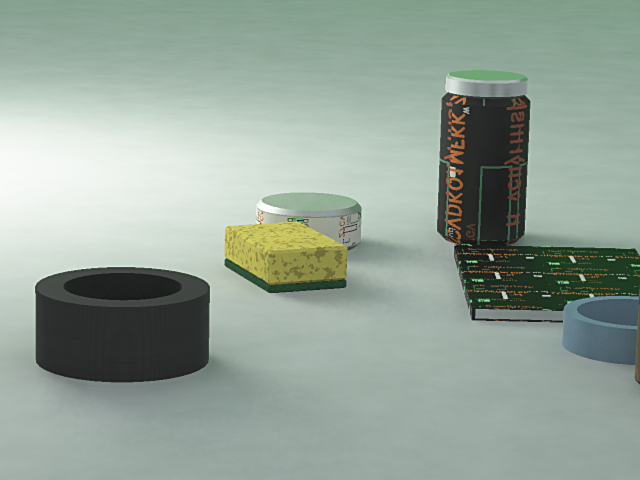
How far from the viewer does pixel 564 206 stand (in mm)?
1943

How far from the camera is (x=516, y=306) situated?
1.529 meters

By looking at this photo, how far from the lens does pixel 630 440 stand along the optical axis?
125.6 centimetres

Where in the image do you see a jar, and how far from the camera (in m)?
[483, 158], 1.746 m

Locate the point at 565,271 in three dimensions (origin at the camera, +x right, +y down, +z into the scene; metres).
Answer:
(0.185, 0.024, 1.642)

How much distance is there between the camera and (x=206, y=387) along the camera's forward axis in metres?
1.342

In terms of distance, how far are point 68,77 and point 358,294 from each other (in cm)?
116.0

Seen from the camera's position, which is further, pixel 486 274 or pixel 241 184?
pixel 241 184

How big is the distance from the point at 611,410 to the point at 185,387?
0.260 metres

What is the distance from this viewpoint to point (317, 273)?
5.250ft

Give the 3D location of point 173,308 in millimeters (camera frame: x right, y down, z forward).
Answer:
(-91, 42, 1352)

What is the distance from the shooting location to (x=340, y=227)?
1723mm

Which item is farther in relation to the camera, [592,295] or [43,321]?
[592,295]

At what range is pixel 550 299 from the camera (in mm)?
1552

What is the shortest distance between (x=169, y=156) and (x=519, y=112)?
50.2cm

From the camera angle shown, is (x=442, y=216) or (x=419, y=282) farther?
(x=442, y=216)

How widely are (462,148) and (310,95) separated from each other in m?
0.842

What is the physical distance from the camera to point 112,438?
123.5 centimetres
